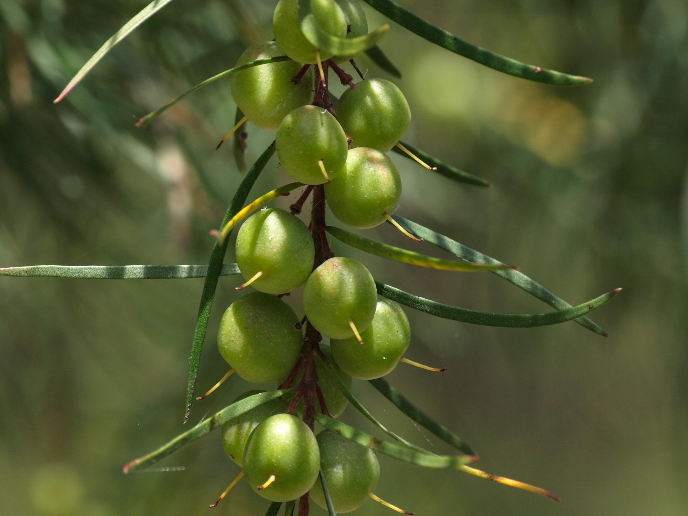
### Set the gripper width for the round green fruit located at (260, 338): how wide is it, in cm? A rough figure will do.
1 cm.

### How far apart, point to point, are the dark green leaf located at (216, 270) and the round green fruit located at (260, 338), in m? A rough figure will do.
0.01 m.

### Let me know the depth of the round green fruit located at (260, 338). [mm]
115 mm.

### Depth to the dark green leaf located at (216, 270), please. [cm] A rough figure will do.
12 cm.

